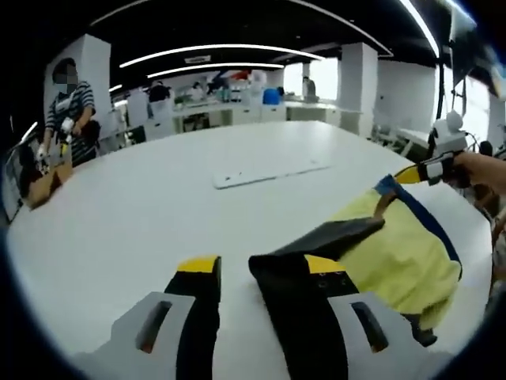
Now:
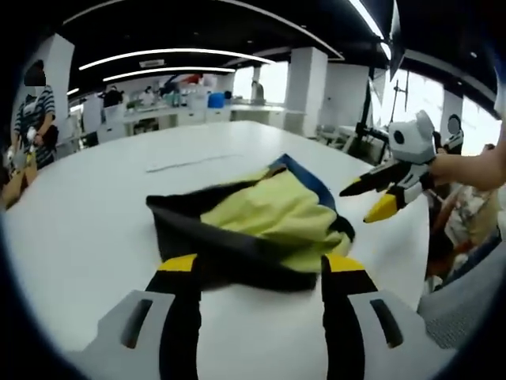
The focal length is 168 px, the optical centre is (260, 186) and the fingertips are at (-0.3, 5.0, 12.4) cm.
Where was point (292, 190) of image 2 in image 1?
[420, 235]
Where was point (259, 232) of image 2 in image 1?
[414, 305]
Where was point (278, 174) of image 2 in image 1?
[391, 205]
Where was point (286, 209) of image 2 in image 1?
[430, 267]
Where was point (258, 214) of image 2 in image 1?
[398, 274]
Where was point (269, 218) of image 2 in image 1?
[413, 281]
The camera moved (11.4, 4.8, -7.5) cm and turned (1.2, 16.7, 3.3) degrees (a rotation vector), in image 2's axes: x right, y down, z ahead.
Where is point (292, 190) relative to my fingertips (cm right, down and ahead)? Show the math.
Match in image 1: (420, 235)
Lens distortion: too large to triangulate
Estimated depth ≈ 25.5 cm
Right of the camera = (x − centre x) × depth / focal length = (292 − 260) × 25.5 / 168 = 4.9 cm
Down from the camera = (y − centre y) × depth / focal length = (190 − 186) × 25.5 / 168 = 0.6 cm
From the fingertips = (right, down, depth) − fingertips = (4.9, 0.6, 25.5) − (-0.3, 5.0, 12.4) = (5.2, -4.4, 13.1) cm
Between the fingers? no
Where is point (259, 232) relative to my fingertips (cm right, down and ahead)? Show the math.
Match in image 1: (414, 305)
Lens distortion: too large to triangulate
Estimated depth ≈ 18.9 cm
Right of the camera ≈ 0.0 cm
Down from the camera ≈ 5.3 cm
From the fingertips = (right, down, depth) − fingertips = (0.0, 5.3, 18.9) − (-0.3, 5.0, 12.4) = (0.3, 0.3, 6.5) cm
Between the fingers? no
